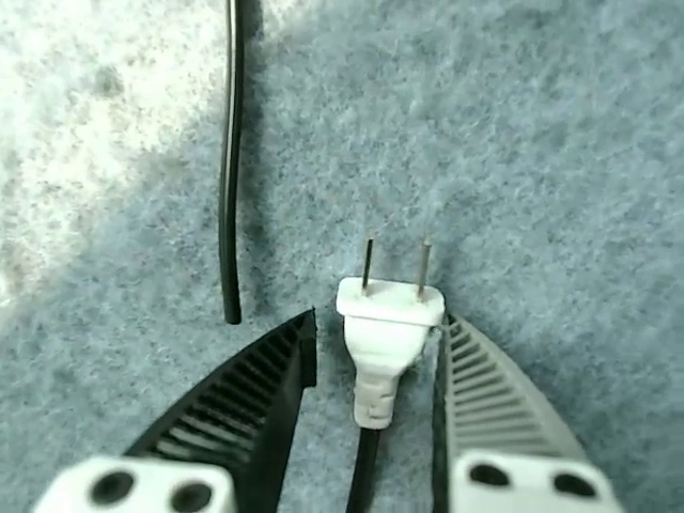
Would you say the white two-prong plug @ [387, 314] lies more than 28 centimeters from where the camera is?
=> No.
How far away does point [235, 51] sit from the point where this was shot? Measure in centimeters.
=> Around 10.4 centimeters.
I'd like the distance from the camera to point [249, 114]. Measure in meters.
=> Around 0.109 meters.
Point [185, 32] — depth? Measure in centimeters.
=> Around 10.4 centimeters.
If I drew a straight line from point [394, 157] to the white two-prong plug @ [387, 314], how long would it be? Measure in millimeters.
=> Around 36 millimeters.
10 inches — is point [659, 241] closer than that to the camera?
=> Yes.
